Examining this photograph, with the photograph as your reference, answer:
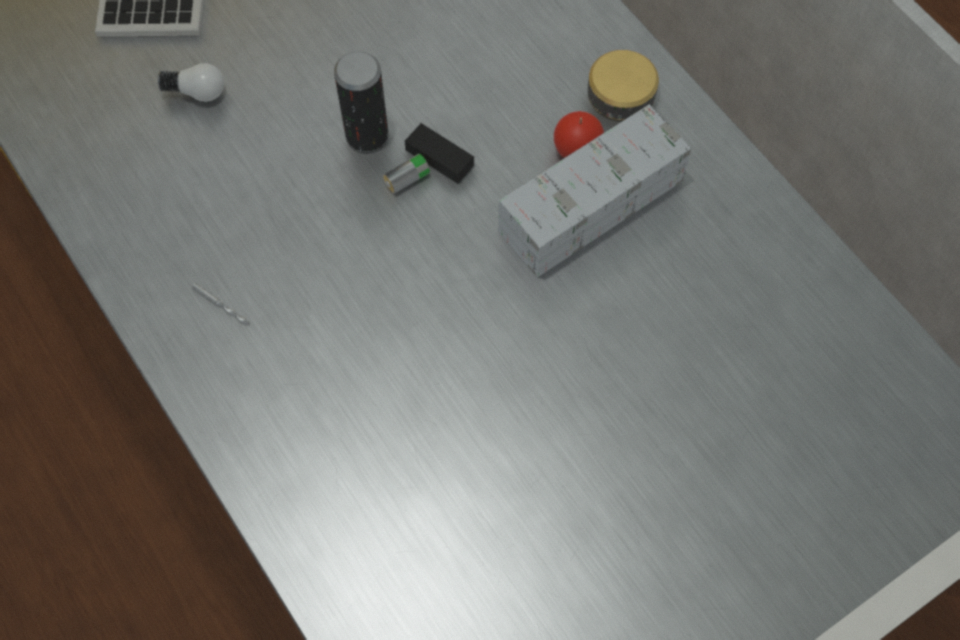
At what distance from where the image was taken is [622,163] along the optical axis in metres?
1.412

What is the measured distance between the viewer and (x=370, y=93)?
139.9 cm

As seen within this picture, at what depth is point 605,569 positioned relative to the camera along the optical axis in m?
1.288

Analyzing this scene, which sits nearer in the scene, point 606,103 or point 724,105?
point 606,103

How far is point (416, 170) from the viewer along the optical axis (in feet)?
4.813

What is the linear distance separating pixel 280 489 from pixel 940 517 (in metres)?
0.698

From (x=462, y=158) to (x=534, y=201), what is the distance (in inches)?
5.14

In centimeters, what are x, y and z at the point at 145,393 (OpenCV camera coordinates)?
(-62.9, 13.8, 234.1)

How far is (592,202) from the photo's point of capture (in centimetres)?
139.1

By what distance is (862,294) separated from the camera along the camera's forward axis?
1.422m

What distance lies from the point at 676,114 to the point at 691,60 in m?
0.386

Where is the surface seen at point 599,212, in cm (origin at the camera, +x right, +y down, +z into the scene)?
(13.4, -12.1, 139.6)

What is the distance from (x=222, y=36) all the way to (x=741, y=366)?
0.767 m

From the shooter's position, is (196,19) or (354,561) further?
(196,19)

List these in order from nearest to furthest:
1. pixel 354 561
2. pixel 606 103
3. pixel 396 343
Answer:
pixel 354 561
pixel 396 343
pixel 606 103

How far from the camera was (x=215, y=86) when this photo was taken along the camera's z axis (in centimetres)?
150.7

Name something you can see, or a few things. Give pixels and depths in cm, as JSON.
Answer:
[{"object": "bulb", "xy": [193, 81], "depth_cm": 150.1}]

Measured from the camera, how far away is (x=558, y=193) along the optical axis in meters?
1.396
